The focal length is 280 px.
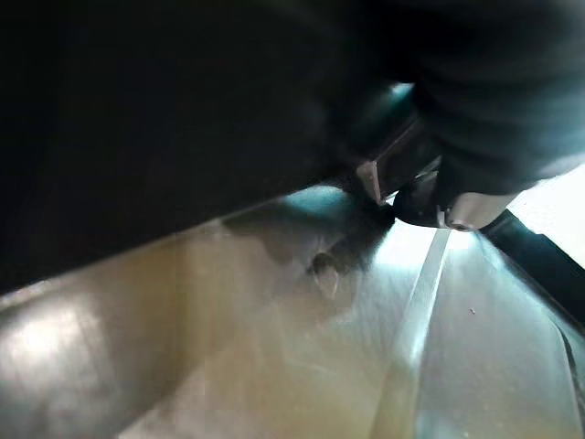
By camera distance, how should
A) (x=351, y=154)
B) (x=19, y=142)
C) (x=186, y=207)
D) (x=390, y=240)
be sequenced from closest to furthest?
(x=19, y=142)
(x=186, y=207)
(x=351, y=154)
(x=390, y=240)

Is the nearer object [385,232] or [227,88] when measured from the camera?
[227,88]

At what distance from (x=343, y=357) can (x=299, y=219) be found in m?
0.04

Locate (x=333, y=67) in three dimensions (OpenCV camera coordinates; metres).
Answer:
(0.006, -0.027, 0.047)

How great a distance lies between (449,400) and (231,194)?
0.08 metres

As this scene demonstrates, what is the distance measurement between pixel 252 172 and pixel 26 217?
3.5 centimetres

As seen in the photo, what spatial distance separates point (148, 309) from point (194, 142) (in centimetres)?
2.8

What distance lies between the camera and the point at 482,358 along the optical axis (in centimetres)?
9.2

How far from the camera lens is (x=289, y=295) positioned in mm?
61

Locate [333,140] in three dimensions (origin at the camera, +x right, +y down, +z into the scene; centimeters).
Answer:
(0.8, -2.0, 6.5)

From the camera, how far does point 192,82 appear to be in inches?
1.40

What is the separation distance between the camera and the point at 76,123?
0.102ft

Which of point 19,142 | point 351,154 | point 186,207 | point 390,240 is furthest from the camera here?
point 390,240

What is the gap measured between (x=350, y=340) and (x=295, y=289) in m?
0.02

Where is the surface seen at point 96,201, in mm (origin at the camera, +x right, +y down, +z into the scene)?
(-29, -4, 40)

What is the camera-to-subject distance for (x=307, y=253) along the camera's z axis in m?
0.07

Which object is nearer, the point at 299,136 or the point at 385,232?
the point at 299,136

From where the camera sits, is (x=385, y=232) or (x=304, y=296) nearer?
(x=304, y=296)

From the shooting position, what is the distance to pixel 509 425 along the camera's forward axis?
0.08 meters

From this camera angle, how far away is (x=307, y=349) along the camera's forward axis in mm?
57

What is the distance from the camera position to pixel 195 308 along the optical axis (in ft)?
0.16

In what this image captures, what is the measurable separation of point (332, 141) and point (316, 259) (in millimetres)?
30

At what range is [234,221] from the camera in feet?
0.21
